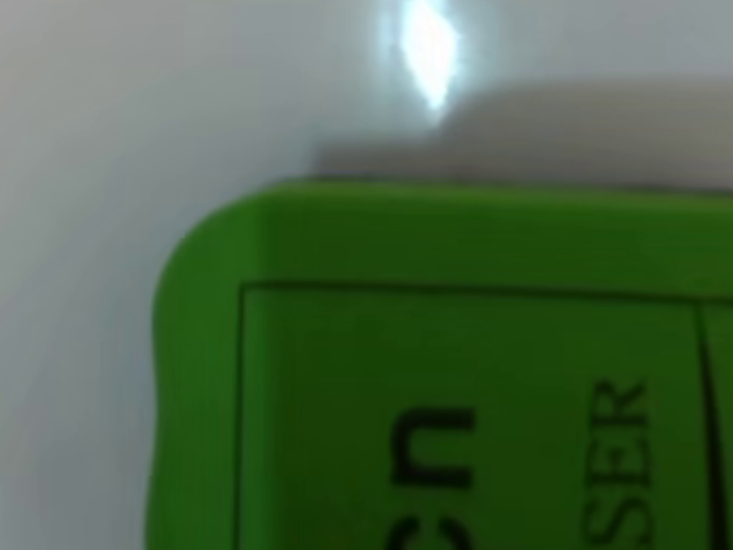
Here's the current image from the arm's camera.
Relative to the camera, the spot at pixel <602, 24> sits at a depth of 4 in.
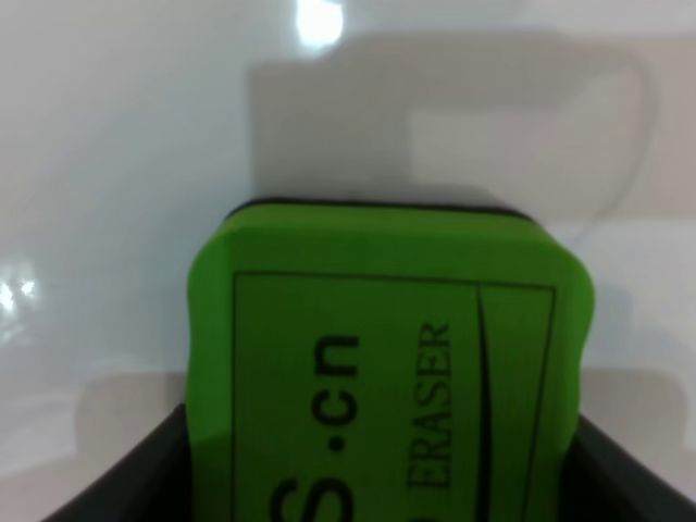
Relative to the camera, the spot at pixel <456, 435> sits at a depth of 4 in.
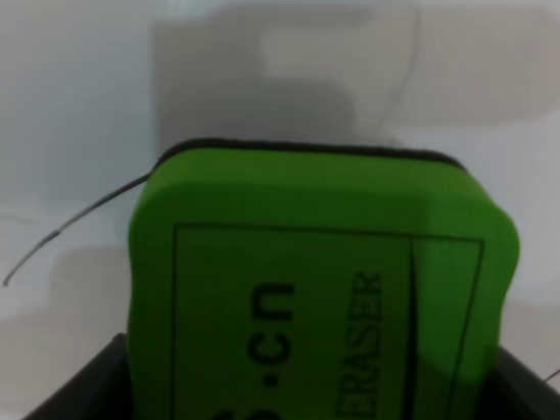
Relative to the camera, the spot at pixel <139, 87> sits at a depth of 6 in.
